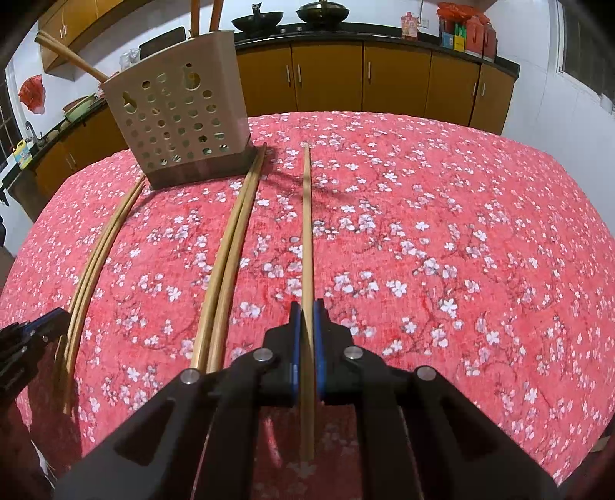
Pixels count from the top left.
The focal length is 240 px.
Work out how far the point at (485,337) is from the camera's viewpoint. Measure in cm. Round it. About 11 centimeters from the camera.
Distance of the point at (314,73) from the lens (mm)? Close to 1010 millimeters.
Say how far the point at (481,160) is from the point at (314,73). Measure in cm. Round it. Estimated: 115 centimeters.
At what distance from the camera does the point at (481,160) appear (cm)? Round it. About 23 centimeters from the camera.
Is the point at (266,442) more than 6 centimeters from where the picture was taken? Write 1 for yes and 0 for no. 1
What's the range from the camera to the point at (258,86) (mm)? Estimated at 1050 millimeters.
